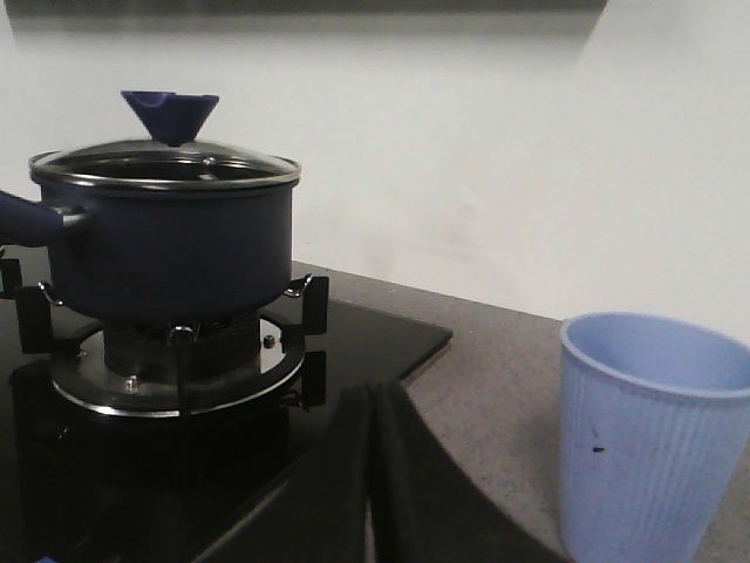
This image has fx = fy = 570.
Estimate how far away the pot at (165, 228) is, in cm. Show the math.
Physical size ≈ 14.4 cm
Opposite edges: (138, 322), (157, 93)
Size in the image = √((157 − 138)² + (322 − 93)²) = 230 px
Distance from the camera = focal length × physical size ÷ size in the image = 570 × 14.4 ÷ 230 = 35.7 cm
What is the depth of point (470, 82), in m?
0.558
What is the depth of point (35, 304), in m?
0.399
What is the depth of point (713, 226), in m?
0.487
